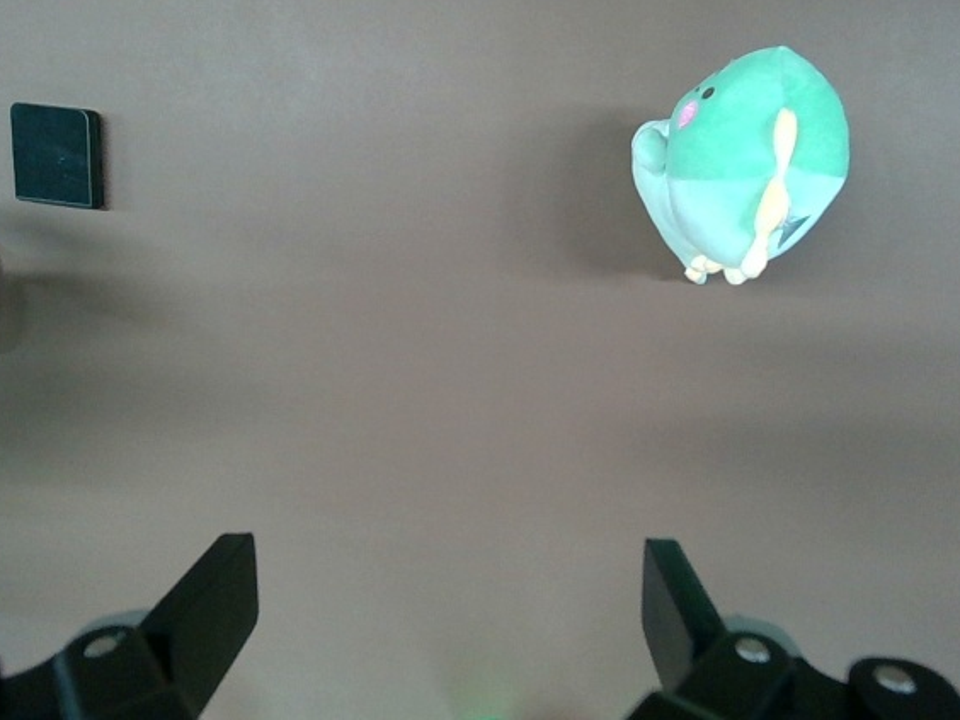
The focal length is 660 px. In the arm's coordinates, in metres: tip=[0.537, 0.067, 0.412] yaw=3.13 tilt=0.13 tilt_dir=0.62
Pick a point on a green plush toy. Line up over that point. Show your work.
Green plush toy: at (742, 167)
Going straight down, the gripper lands at: (530, 291)
Error right in the picture ≈ 0.127 m
Error up in the picture ≈ 0.098 m
Picture right, in the arm's axes = (cos(yaw), sin(yaw)) = (cos(3.13), sin(3.13)) = (-1.000, 0.012)
Picture up, in the arm's axes = (-sin(yaw), cos(yaw)) = (-0.012, -1.000)
Move = error right × picture right + error up × picture up = 0.127 × (-1.000, 0.012) + 0.098 × (-0.012, -1.000) = (-0.128, -0.096) m
Goal = tip + move = (0.537, 0.067) + (-0.128, -0.096) = (0.409, -0.029) m
Distance to move = √((-0.128)² + (-0.096)²) = 0.160 m
Lined up to begin with (within 0.02 m)? 0.160 ≥ 0.02, so no
